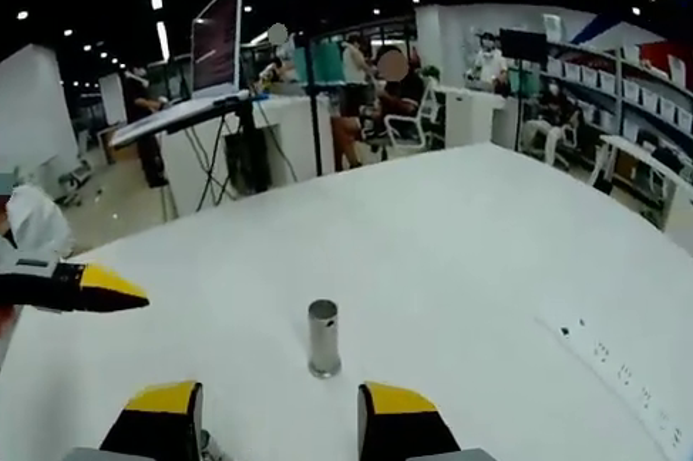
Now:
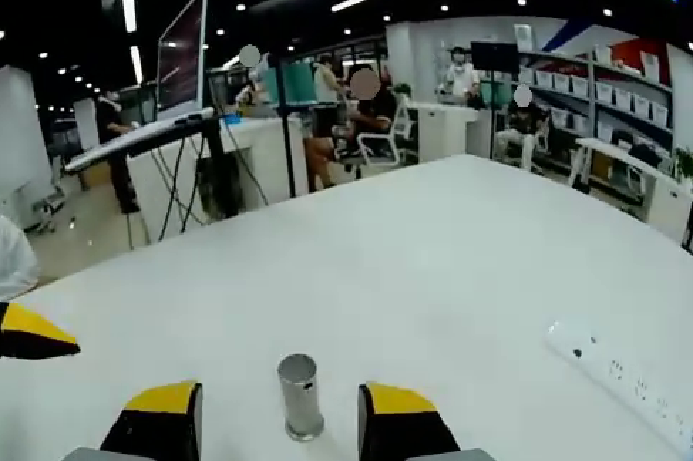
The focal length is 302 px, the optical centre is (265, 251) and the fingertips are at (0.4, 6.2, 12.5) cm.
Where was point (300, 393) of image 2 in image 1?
[323, 331]
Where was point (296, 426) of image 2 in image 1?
[318, 364]
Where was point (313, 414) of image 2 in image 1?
[332, 355]
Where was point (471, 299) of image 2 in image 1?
[473, 276]
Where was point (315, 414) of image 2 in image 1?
[334, 355]
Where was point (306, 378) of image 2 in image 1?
[328, 317]
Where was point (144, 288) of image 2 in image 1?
[184, 254]
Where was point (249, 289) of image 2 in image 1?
[279, 256]
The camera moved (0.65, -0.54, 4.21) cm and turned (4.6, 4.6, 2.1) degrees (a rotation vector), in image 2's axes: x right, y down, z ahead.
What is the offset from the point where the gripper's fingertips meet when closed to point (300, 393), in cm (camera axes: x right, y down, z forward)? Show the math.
Same point in image 1: (323, 331)
Lens distortion: too large to triangulate
Estimated depth ≈ 13.5 cm
Right of the camera ≈ 1.7 cm
Down from the camera ≈ 6.9 cm
From the fingertips = (right, down, depth) - fingertips = (1.7, 6.9, 13.5) - (0.4, 6.2, 12.5) = (1.3, 0.7, 1.0) cm
Would closing now pinch that exact spot? maybe
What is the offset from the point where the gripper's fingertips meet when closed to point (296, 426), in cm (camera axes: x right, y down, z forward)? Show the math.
Same point in image 1: (318, 364)
Lens distortion: too large to triangulate
Estimated depth ≈ 15.4 cm
Right of the camera ≈ 1.8 cm
Down from the camera ≈ 10.2 cm
From the fingertips = (right, down, depth) - fingertips = (1.8, 10.2, 15.4) - (0.4, 6.2, 12.5) = (1.4, 4.0, 2.9) cm
Would closing now pinch that exact spot? no
